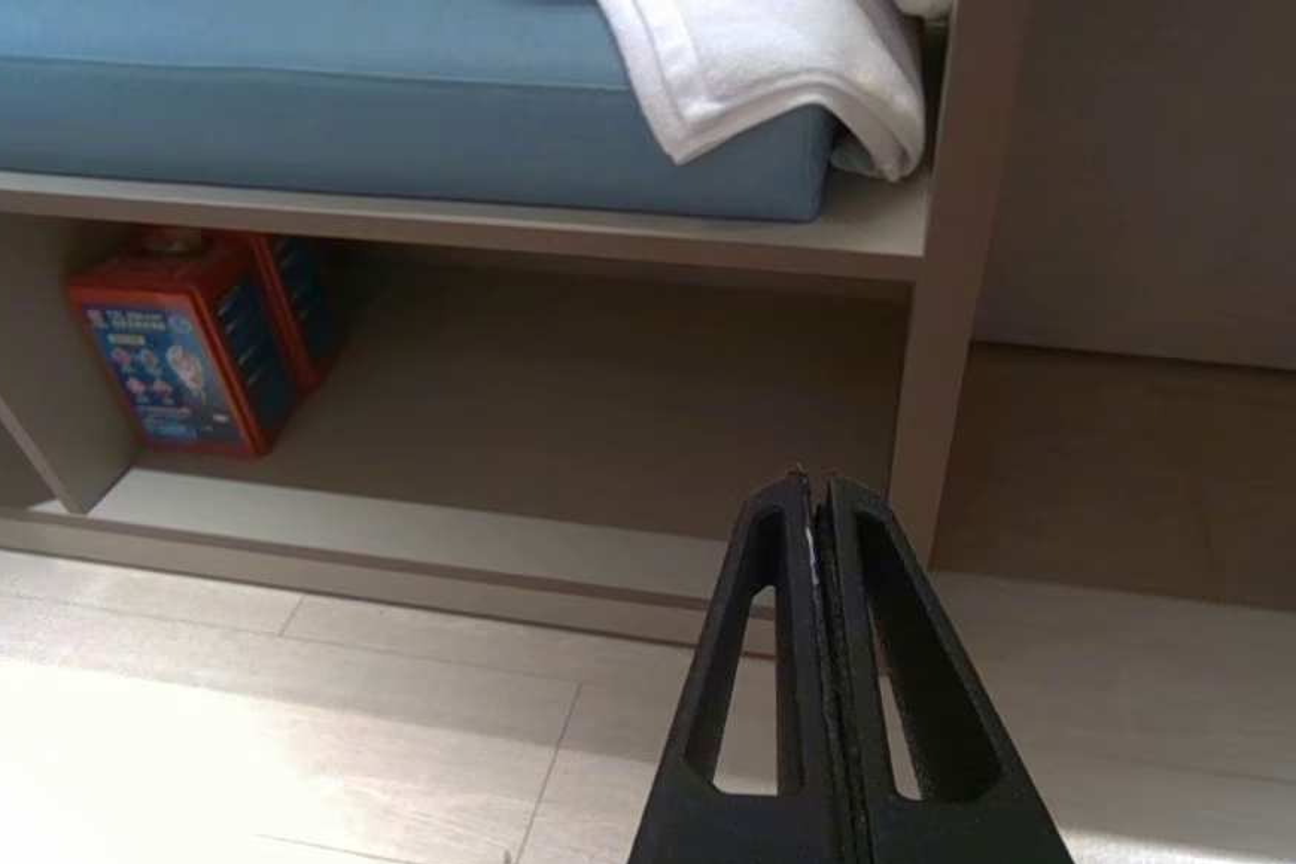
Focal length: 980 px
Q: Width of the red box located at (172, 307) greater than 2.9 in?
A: yes
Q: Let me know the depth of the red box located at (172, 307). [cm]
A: 89.2
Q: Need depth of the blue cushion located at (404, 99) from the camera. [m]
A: 0.614
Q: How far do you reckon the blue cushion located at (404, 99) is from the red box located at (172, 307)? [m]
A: 0.420
